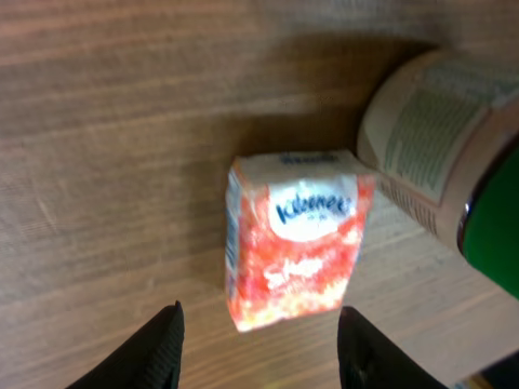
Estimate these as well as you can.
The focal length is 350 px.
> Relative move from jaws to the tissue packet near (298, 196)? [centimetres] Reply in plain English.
1.3 centimetres right, 2.0 centimetres up and 3.9 centimetres forward to reach the tissue packet.
